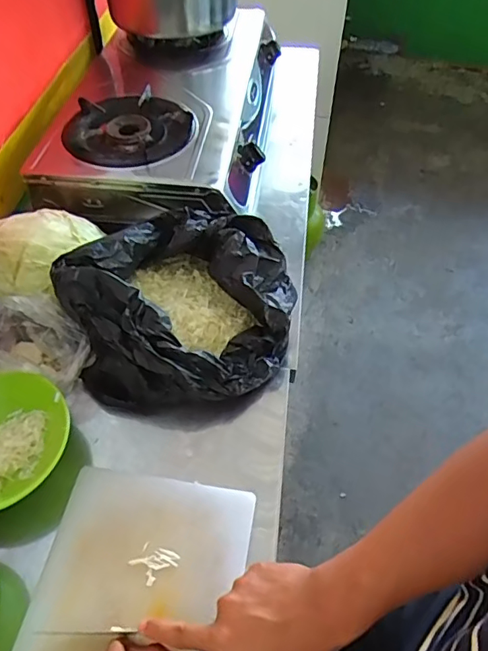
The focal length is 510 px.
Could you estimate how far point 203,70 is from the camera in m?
1.04

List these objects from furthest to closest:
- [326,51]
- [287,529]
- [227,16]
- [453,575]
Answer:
1. [326,51]
2. [287,529]
3. [227,16]
4. [453,575]

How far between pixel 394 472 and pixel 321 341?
0.47 meters

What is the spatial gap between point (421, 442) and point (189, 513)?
107.7 centimetres

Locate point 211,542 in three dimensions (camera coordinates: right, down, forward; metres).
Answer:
(-0.035, 0.233, 0.554)

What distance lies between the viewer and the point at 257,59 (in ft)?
3.51

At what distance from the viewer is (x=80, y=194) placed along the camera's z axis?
82.4 cm

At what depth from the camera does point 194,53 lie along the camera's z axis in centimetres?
107.4

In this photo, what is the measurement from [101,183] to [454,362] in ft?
4.16

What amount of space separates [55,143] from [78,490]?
1.786 ft

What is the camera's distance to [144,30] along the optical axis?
1.01 metres

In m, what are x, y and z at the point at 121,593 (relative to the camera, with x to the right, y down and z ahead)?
(-0.124, 0.271, 0.520)

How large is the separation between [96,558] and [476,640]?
1.214ft

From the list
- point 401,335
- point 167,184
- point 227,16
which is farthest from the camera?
point 401,335

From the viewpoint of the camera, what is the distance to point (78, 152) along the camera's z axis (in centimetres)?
82.6

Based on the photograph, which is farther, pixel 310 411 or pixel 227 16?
pixel 310 411

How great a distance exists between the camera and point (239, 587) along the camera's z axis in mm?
455

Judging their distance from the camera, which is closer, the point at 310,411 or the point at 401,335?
the point at 310,411

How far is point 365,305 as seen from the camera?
1780 millimetres

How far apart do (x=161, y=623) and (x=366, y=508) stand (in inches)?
40.01

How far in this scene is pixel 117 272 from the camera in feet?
2.27

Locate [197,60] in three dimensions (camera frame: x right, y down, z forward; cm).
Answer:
(-9.7, -55.3, 107.3)

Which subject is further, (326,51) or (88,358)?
(326,51)
